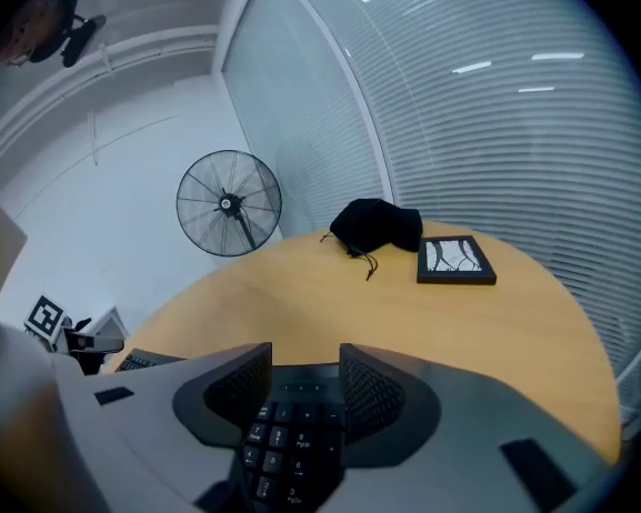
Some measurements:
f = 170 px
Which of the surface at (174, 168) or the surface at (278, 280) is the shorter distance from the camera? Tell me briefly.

It looks like the surface at (278, 280) is nearer.

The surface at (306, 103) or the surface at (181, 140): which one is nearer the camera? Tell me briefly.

Closer: the surface at (306, 103)

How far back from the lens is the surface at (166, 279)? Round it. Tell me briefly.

Roughly 43 inches from the viewpoint.

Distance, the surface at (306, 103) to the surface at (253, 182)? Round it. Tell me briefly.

Close to 24 inches.

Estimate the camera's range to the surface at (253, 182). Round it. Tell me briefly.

Around 42 inches.

